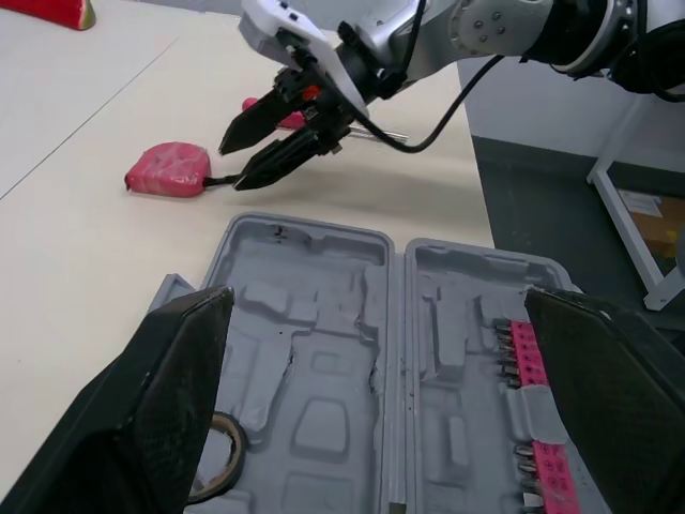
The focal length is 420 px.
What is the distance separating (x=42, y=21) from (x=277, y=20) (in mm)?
538

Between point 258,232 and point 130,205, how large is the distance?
0.377 ft

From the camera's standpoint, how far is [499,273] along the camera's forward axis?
1.006 feet

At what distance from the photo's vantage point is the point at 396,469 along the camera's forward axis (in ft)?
0.649

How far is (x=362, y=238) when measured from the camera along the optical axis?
306 millimetres

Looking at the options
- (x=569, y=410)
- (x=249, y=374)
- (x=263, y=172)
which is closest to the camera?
(x=569, y=410)

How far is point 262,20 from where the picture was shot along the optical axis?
0.795 ft

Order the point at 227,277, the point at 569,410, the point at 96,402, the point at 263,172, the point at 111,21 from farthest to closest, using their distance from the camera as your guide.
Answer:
the point at 111,21 > the point at 263,172 > the point at 227,277 > the point at 569,410 > the point at 96,402

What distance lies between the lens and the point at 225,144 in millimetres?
337

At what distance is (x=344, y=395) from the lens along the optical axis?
23.3 cm

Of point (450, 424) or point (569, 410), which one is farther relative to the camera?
point (450, 424)

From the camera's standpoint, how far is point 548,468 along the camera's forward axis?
8.14 inches

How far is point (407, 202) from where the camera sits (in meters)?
0.372

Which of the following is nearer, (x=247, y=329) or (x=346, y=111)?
(x=247, y=329)

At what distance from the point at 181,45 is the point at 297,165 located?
1.250 ft

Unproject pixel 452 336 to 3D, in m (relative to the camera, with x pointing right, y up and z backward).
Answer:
(0.065, -0.047, -0.257)

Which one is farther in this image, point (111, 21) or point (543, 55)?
point (111, 21)

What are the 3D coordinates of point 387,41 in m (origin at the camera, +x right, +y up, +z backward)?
(0.029, 0.152, -0.291)

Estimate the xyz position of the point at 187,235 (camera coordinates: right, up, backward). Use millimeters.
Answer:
(-118, 18, -315)

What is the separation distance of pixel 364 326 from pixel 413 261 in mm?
64

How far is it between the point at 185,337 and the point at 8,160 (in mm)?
410

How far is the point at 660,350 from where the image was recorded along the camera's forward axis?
6.5 centimetres

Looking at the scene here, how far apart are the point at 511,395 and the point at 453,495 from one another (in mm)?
64
